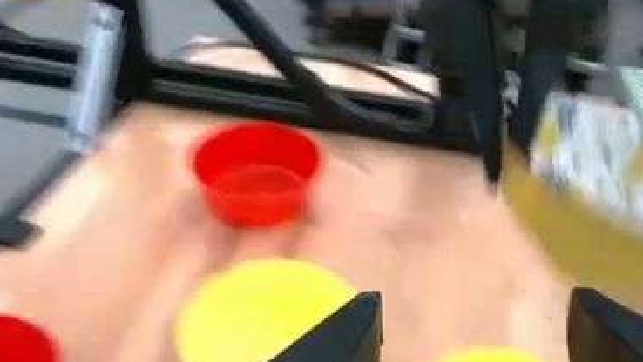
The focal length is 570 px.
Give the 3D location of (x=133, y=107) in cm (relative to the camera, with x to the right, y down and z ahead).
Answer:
(-20.3, -8.1, 67.0)

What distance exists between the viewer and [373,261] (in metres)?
0.488

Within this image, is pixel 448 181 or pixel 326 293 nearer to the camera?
pixel 326 293

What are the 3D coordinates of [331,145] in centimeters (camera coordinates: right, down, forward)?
(1.4, -3.8, 62.7)

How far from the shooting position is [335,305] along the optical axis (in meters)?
0.410

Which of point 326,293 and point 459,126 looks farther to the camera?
point 459,126

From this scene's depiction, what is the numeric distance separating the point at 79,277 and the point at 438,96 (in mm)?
396

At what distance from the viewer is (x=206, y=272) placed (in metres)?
0.475

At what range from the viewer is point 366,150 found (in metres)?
0.624

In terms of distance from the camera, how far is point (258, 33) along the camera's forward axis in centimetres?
60.1

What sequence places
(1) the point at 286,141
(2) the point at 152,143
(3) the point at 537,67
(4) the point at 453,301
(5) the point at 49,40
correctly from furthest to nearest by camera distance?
(5) the point at 49,40 → (2) the point at 152,143 → (1) the point at 286,141 → (4) the point at 453,301 → (3) the point at 537,67

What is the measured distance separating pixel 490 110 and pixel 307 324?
0.836 feet

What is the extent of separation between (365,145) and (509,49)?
401 mm

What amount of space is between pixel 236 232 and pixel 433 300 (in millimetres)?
183

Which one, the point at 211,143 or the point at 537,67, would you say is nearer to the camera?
the point at 537,67

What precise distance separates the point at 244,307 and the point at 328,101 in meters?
0.280

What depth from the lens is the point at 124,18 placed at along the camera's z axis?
628mm

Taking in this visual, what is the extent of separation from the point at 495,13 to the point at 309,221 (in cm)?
33.0

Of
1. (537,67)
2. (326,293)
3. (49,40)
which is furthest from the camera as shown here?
(49,40)

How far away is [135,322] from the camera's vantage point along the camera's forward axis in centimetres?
43.3

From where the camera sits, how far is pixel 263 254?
1.615 ft

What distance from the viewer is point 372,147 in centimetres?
62.8

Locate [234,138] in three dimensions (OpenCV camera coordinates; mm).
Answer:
(-80, -40, 560)
